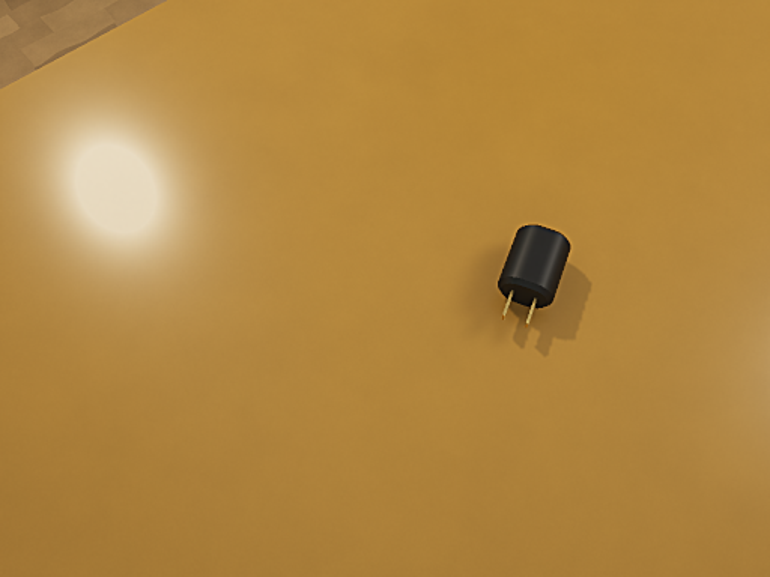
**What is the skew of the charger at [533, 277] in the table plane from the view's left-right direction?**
68 degrees.

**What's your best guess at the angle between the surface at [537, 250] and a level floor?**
2 degrees.

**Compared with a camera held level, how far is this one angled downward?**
64 degrees.

